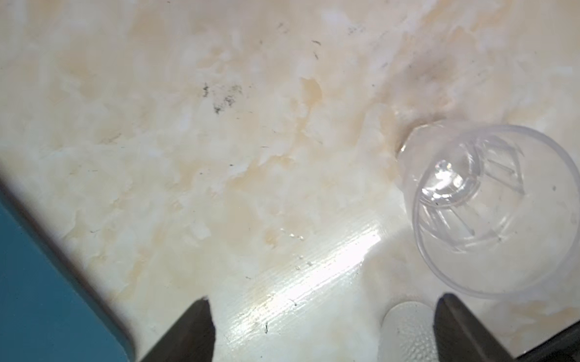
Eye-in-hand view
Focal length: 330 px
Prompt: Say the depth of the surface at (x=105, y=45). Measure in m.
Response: ~0.248 m.

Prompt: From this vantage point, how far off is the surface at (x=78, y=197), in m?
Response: ~0.283 m.

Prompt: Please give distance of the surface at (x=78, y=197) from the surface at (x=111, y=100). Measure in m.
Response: ~0.079 m.

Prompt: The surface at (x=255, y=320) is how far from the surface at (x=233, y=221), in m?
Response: ~0.081 m.

